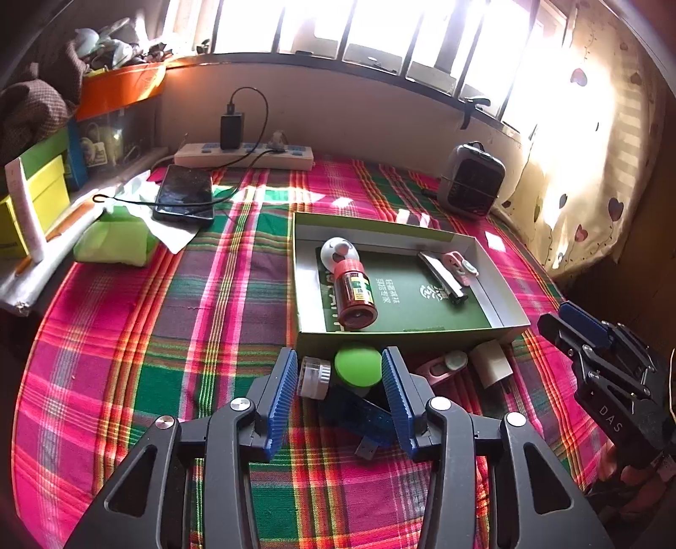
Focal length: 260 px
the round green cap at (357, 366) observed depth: 159 mm.
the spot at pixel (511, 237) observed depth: 465 mm.
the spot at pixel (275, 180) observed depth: 376 mm.
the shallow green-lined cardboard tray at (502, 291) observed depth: 265 mm.
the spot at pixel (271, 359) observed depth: 181 mm.
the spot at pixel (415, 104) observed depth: 454 mm.
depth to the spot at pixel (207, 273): 224 mm.
